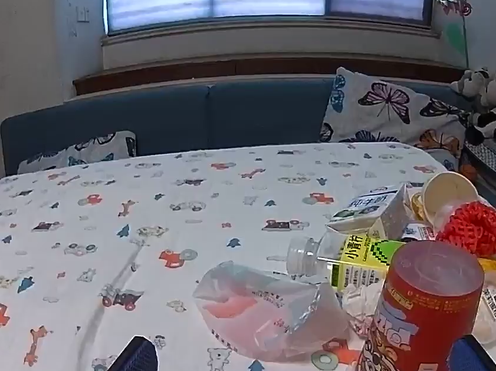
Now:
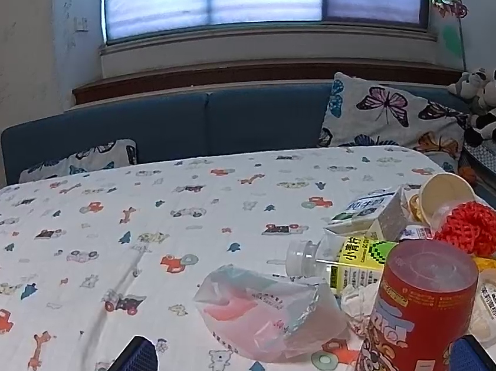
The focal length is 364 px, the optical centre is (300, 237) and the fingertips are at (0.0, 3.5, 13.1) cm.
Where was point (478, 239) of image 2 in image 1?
[480, 240]
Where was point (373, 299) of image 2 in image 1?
[375, 299]
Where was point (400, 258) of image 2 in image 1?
[406, 260]
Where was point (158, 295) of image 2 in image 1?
[156, 291]
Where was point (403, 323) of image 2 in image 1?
[407, 326]
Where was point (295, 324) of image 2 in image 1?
[296, 323]
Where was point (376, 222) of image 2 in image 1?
[379, 220]
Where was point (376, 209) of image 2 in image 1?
[379, 207]
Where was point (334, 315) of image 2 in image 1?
[335, 315]
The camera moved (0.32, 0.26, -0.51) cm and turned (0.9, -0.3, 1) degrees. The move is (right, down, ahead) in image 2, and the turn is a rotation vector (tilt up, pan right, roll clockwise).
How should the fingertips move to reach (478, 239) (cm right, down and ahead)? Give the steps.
Match in image 1: (480, 240)
Lens distortion: too large to triangulate
Depth by eye: about 32.4 cm
Right of the camera: about 17.3 cm
Down from the camera: about 0.2 cm
Offset = (right, down, depth) - fingertips = (17.3, 0.2, 32.4) - (0.0, 3.5, 13.1) = (17.3, -3.3, 19.3) cm
Between the fingers? no
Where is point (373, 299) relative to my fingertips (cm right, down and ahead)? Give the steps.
Match in image 1: (375, 299)
Lens distortion: small
Without the rotation = (375, 299) rotated by (-0.9, 0.3, -1) degrees = (378, 304)
Parallax in x = 378 - 373 = 5 px, too small to triangulate
Depth by eye: about 28.1 cm
Right of the camera: about 5.8 cm
Down from the camera: about 4.9 cm
Offset = (right, down, depth) - fingertips = (5.8, 4.9, 28.1) - (0.0, 3.5, 13.1) = (5.8, 1.4, 15.0) cm
Between the fingers? no
